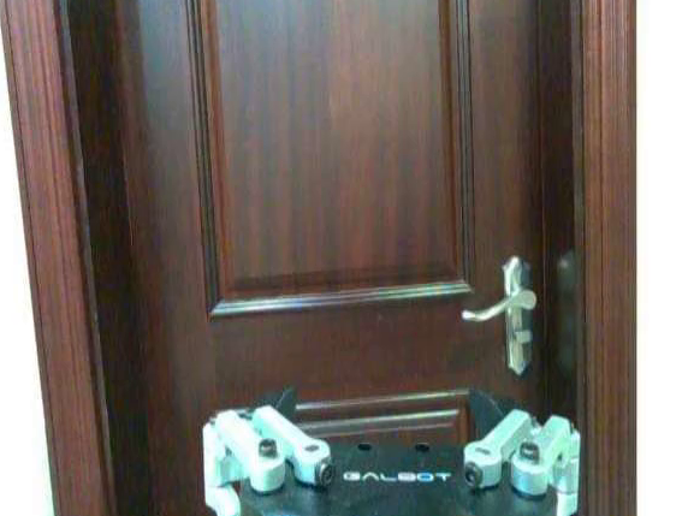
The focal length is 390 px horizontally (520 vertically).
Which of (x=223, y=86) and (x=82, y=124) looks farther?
(x=223, y=86)

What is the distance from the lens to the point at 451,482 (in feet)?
0.409

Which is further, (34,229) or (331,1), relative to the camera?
(331,1)

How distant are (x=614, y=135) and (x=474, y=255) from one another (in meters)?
0.228

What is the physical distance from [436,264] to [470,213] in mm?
84

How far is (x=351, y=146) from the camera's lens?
0.636 meters

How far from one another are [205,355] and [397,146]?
40.6 cm

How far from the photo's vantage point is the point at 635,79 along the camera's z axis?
499 mm

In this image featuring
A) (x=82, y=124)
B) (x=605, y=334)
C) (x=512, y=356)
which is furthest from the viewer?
(x=512, y=356)

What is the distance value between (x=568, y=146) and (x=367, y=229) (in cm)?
30.8

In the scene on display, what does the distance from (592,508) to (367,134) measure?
0.528m

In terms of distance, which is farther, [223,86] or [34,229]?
[223,86]

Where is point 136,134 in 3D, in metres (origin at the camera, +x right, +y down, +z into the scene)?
(-0.330, -0.148, 0.643)

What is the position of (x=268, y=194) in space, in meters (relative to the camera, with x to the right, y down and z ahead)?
(-0.122, -0.077, 0.644)

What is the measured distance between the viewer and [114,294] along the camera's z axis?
59.7cm

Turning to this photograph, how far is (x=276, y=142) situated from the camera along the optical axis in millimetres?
641

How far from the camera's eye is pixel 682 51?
518 millimetres

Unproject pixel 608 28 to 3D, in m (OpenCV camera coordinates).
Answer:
(0.350, -0.228, 0.504)

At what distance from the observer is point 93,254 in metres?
0.563

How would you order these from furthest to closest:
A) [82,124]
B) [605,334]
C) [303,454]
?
[82,124] > [605,334] > [303,454]

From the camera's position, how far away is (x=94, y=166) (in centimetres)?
57.6

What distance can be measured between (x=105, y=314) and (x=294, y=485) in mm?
549

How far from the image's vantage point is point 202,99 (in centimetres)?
64.1
